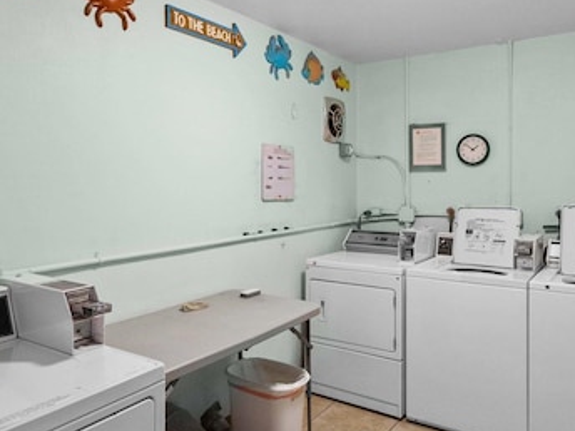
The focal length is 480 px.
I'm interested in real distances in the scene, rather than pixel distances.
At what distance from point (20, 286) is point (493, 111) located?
317 centimetres

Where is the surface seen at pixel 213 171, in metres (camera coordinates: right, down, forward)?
(-0.42, -0.26, 2.70)

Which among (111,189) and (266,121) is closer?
(111,189)

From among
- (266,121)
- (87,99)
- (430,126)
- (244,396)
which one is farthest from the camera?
(430,126)

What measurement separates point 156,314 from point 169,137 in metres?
0.87

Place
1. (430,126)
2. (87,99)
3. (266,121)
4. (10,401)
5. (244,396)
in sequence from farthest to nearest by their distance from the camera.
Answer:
(430,126)
(266,121)
(244,396)
(87,99)
(10,401)

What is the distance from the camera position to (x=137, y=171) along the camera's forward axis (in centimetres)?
229

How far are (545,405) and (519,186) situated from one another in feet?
4.74

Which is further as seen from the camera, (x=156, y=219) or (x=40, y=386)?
(x=156, y=219)

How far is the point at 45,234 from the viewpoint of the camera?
195 cm

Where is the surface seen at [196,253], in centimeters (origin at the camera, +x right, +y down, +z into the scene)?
(-49, 19, 262)

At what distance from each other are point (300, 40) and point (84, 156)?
6.24 feet

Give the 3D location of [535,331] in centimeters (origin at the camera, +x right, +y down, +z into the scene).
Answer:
(133, 61, 268)

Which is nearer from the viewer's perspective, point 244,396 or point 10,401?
point 10,401

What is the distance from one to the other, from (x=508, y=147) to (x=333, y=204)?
1.33 m

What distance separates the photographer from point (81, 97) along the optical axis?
2.02 meters

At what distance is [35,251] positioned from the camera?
192 cm

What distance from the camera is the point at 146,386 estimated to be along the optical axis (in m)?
1.44

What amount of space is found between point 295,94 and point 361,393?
80.0 inches

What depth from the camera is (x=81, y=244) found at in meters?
2.07

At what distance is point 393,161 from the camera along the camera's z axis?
3912 millimetres

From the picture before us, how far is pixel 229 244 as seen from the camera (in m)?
2.83

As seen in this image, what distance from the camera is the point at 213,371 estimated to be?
2.81 m
